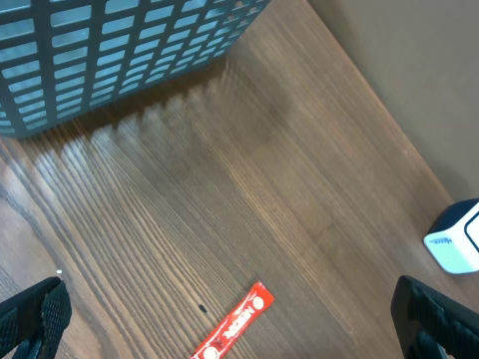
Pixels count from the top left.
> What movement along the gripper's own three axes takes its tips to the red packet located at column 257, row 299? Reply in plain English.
That's 0.035 metres to the right, 0.251 metres down and 0.237 metres forward.
